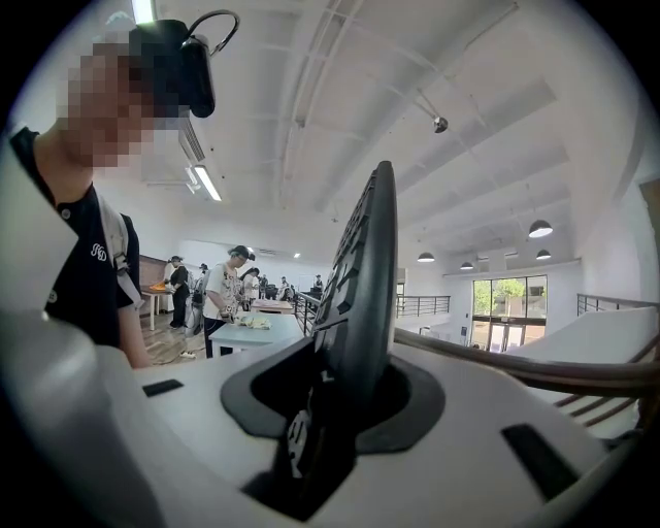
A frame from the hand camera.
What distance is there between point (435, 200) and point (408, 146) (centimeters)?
It comes to 179 cm.
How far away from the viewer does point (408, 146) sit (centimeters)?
222 cm from the camera.
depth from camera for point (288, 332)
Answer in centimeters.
Somewhere near 141 cm.
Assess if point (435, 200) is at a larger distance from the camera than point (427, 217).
No.
